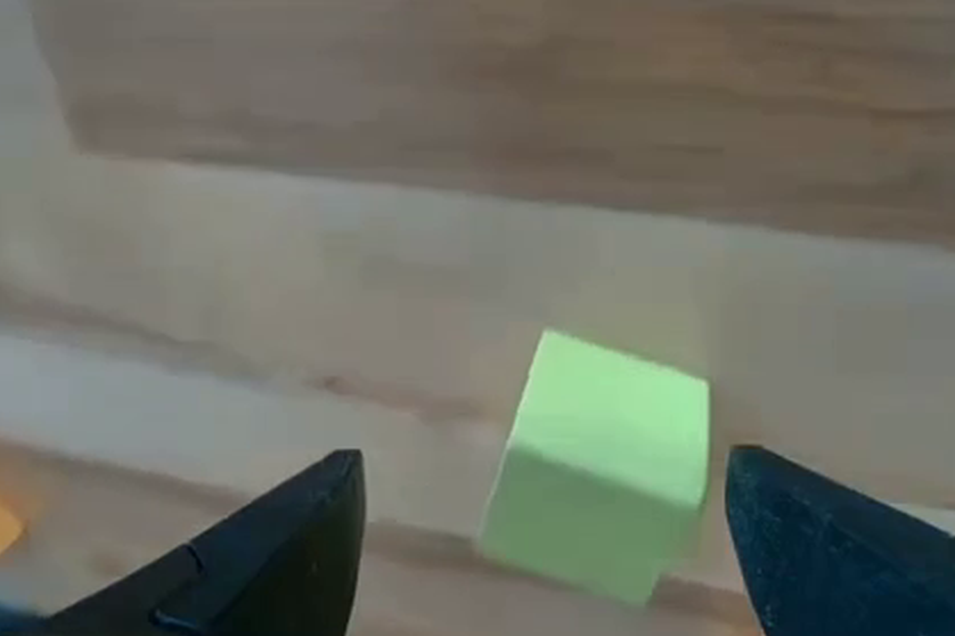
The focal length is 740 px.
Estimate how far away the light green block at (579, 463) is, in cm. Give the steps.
Physical span ~ 3.1 cm
Opposite edges: (508, 441), (702, 501)
Span in pixels = sqrt((702 - 508)**2 + (501 - 441)**2) = 203 px
Depth = focal length * physical span / span in pixels = 740 * 3.1 / 203 = 11.3 cm
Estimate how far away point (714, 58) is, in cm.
10.1
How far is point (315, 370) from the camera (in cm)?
15.6
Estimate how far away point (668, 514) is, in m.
0.11
